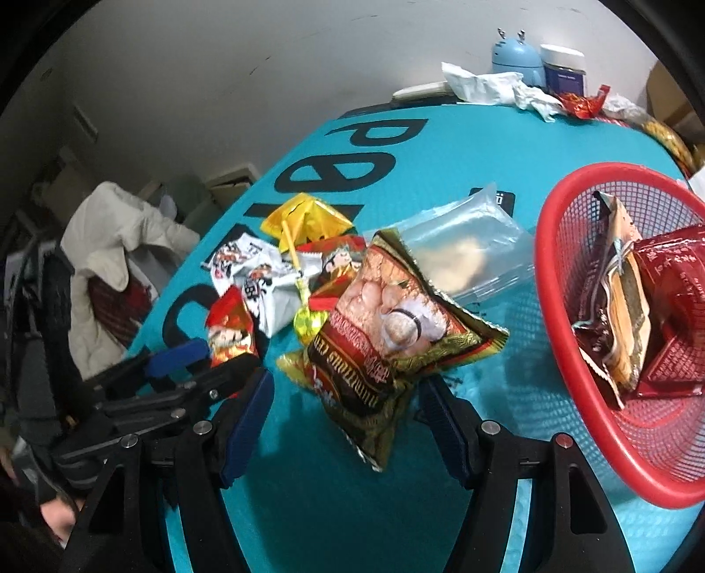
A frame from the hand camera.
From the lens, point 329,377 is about 4 inches away.
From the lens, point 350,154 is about 12 inches away.
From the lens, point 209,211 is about 38 inches away.
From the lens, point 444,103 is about 13 inches away.
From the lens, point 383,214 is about 9 inches away.
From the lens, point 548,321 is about 3 inches away.
